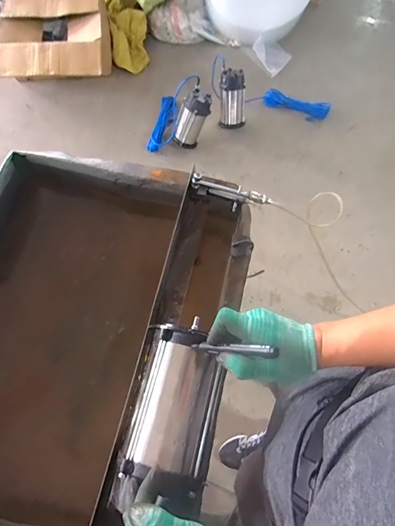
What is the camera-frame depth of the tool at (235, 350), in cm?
41.0
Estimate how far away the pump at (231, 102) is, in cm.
163.2
